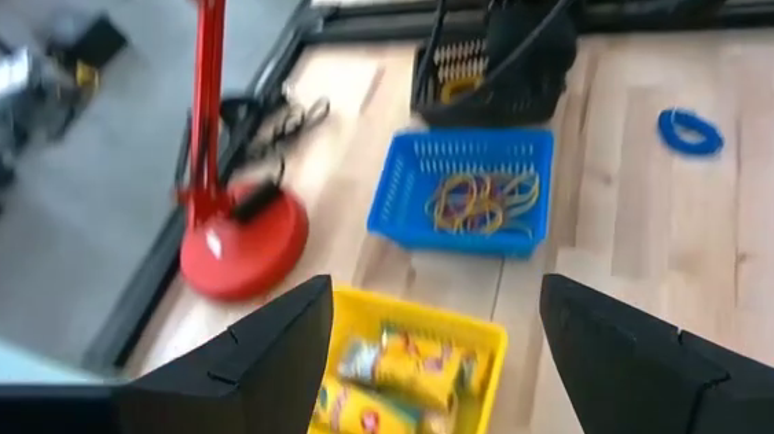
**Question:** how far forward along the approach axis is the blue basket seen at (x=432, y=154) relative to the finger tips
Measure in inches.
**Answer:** 13.6 in

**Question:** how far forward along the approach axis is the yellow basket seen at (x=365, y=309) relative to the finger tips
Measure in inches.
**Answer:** 9.0 in

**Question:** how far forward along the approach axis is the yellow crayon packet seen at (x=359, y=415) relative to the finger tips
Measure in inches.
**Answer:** 6.1 in

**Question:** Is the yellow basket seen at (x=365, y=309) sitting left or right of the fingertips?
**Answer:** left

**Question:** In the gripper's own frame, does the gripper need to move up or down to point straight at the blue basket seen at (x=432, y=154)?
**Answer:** down

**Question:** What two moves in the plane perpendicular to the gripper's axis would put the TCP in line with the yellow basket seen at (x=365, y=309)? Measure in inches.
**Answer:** 1.5 in left and 5.9 in down

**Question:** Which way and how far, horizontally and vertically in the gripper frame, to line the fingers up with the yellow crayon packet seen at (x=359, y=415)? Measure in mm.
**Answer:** 39 mm left and 192 mm down

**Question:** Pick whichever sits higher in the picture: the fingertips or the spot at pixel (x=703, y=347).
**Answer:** the fingertips

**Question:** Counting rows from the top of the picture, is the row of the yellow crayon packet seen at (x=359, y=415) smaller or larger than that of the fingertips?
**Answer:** larger

